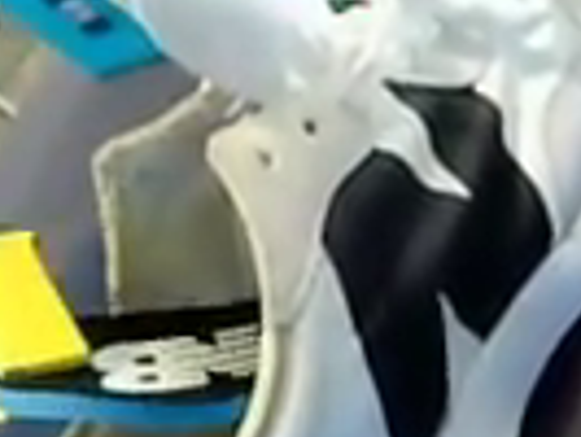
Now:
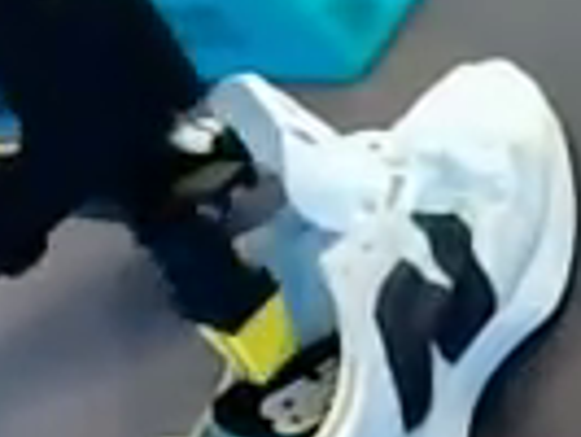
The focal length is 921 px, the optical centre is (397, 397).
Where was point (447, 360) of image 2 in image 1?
[472, 329]
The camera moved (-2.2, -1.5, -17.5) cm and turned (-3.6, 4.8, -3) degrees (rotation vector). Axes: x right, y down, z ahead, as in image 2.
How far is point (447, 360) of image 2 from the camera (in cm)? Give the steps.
Match in image 1: (472, 329)
Lens distortion: small
With the camera's turn undone = (472, 329) rotated by (3.6, -4.8, 3) degrees = (400, 273)
Disparity in y = 273 - 360 = -87 px
Pixels from centre = 273 - 397 = -124 px
Depth = (focal length * move down - pixels from centre * move ahead) / disparity = (921 * (-1.5) - (-124) * (-17.5)) / (-87) = (-1381.5 - 2170) / (-87) = -3551.5 / (-87) = 40.8 cm
